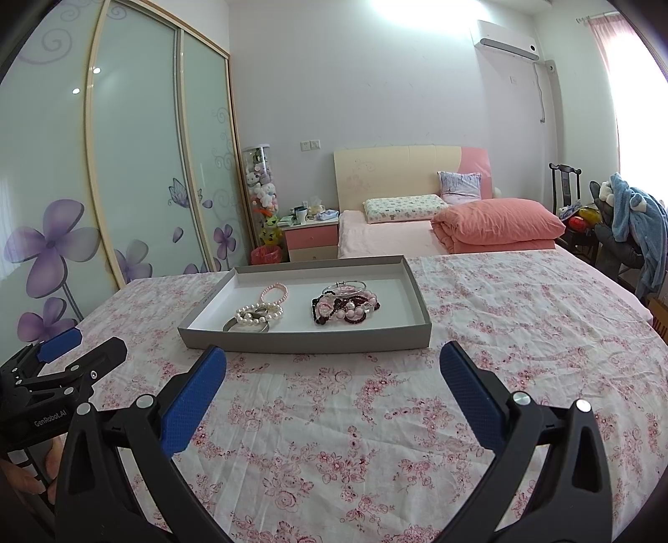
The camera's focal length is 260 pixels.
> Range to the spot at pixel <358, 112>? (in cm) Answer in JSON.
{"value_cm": 197.5}
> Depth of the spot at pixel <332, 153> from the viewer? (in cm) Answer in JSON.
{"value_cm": 214.0}
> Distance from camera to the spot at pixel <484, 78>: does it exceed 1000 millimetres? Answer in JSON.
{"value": true}
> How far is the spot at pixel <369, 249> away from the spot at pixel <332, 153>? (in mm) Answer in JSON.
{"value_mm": 1188}
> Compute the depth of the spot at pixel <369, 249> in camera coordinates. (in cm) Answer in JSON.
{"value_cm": 143.4}
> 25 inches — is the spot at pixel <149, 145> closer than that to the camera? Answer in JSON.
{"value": false}
